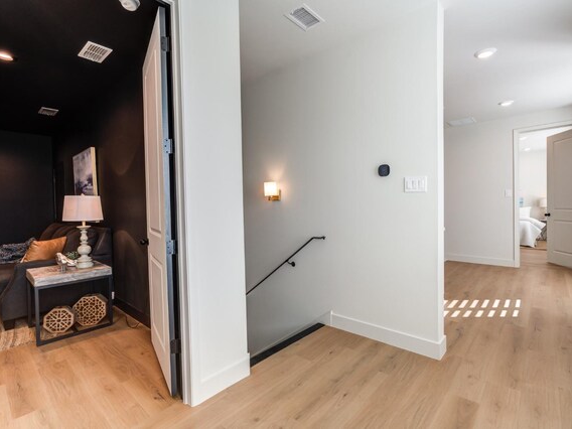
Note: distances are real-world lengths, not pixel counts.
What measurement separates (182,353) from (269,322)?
191 cm

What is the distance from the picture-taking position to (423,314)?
235 cm

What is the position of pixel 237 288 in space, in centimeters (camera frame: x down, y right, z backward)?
(48, -32, -202)

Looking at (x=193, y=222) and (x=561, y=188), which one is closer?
(x=193, y=222)

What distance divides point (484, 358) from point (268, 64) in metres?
3.22

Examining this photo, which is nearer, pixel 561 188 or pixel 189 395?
pixel 189 395

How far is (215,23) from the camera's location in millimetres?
1881

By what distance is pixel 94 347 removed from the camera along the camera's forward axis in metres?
2.55

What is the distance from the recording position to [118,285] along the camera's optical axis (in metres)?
3.54

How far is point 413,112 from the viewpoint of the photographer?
91.8 inches

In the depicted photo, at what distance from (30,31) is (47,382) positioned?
2555 millimetres

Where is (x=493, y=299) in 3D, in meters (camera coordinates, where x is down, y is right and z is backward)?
(1.00, 2.45, -3.65)

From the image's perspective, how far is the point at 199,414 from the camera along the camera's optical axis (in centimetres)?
171

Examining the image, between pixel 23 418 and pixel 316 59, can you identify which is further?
pixel 316 59

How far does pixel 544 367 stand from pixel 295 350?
5.69 ft

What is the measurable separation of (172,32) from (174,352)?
184cm

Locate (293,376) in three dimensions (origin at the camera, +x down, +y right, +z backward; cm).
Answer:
(107, 5, -207)

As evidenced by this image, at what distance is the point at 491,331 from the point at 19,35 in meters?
4.61

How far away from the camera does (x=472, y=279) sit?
4.56 m

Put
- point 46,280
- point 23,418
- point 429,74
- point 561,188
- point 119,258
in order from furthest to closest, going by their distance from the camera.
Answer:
point 561,188 > point 119,258 > point 46,280 > point 429,74 > point 23,418

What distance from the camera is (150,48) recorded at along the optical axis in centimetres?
209

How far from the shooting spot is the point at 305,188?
313 cm

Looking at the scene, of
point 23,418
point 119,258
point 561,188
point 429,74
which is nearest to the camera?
point 23,418
